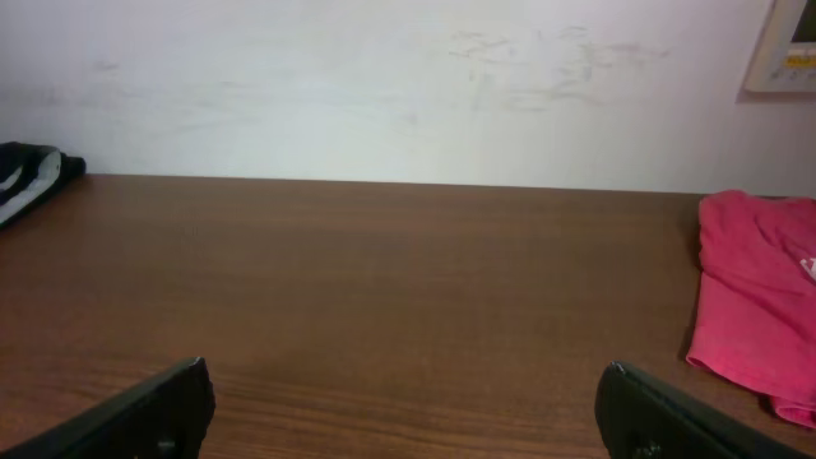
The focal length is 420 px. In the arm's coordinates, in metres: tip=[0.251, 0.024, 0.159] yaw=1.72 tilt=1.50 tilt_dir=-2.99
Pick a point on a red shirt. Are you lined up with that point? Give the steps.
Red shirt: at (765, 296)
Spot straight below the gripper: below the picture
Offset right in the picture ≈ 0.324 m
Offset up in the picture ≈ 0.231 m
Picture right, in the arm's axes = (cos(yaw), sin(yaw)) = (cos(1.72), sin(1.72)) = (-0.149, 0.989)
Picture up, in the arm's axes = (-sin(yaw), cos(yaw)) = (-0.989, -0.149)
Move = offset right × picture right + offset up × picture up = 0.324 × (-0.149, 0.989) + 0.231 × (-0.989, -0.149) = (-0.277, 0.286) m
New position = tip + move = (0.251, 0.024) + (-0.277, 0.286) = (-0.026, 0.310) m
Distance to move = √((-0.277)² + 0.286²) = 0.398 m
Lined up (within 0.02 m)? 0.398 ≥ 0.02, so no
